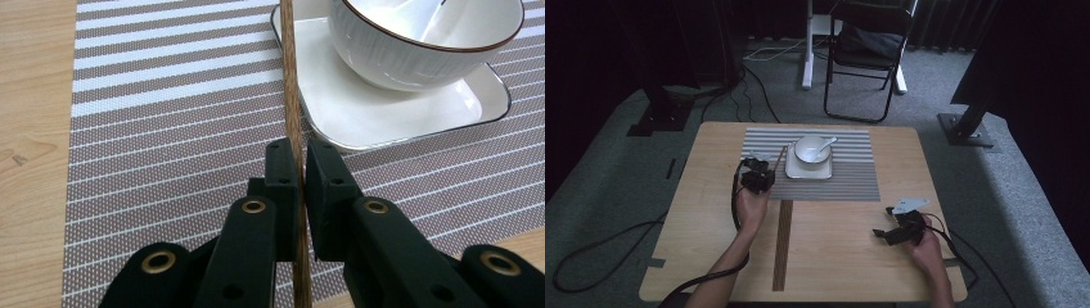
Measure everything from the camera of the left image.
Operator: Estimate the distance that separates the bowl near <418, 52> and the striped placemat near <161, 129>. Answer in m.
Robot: ~0.164 m
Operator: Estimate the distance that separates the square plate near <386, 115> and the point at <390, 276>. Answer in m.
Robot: ~0.169 m
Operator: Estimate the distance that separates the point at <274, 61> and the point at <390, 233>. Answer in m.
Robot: ~0.189 m
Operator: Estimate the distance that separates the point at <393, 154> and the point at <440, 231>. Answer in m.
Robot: ~0.055 m
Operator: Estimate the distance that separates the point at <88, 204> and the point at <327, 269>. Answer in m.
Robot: ~0.144 m
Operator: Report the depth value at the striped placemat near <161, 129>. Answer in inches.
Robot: ~7.5 in
